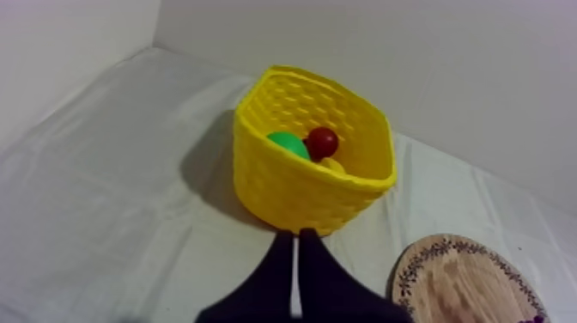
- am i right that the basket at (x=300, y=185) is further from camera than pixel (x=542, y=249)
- no
